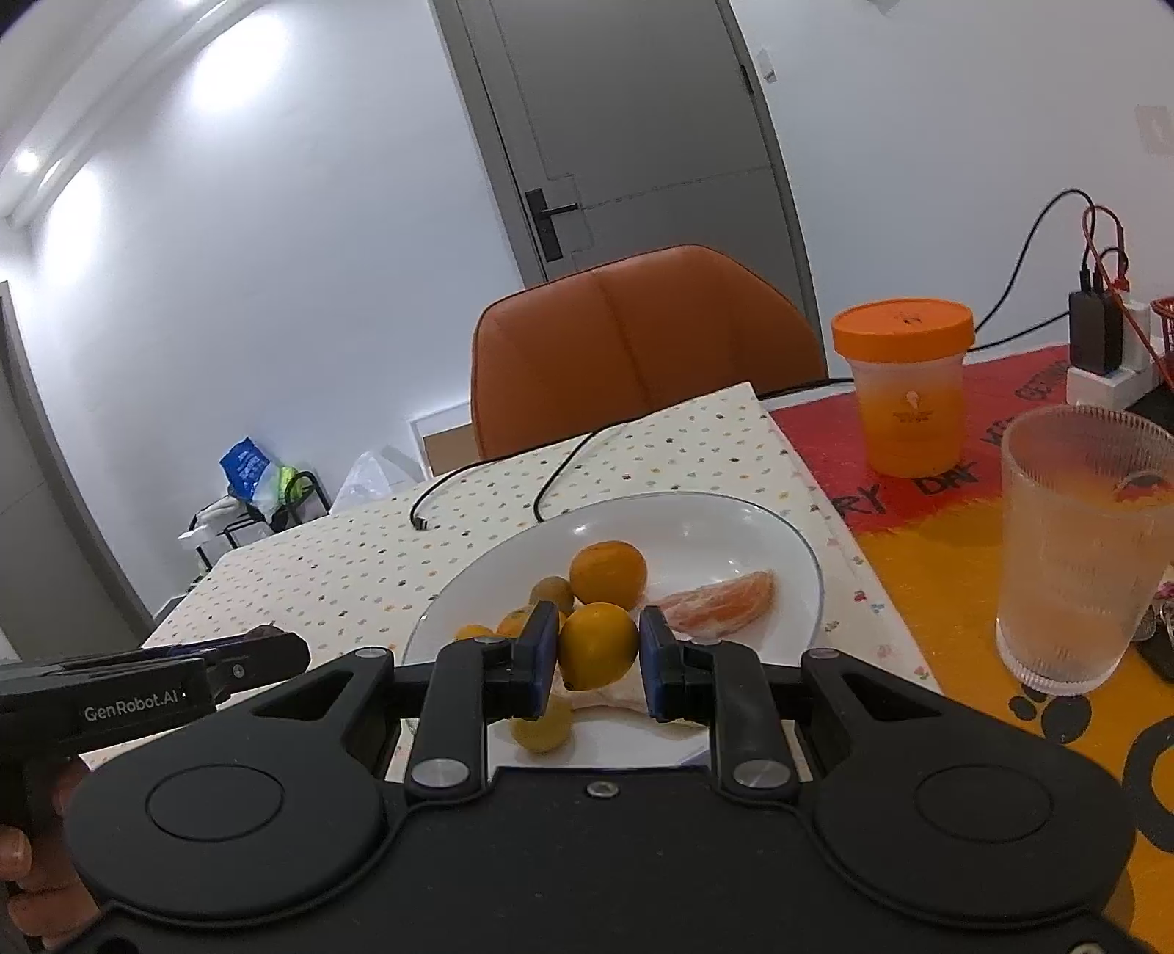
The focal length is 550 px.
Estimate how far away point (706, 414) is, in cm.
51.6
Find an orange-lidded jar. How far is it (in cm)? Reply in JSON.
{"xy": [907, 389], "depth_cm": 30.6}
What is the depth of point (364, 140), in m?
1.40
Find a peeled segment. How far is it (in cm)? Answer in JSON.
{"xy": [722, 610], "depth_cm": 24.5}
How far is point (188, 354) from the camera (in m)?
1.67
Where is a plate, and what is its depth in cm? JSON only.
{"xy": [704, 521], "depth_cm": 30.9}
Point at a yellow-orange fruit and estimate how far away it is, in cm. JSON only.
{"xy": [599, 644], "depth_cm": 12.0}
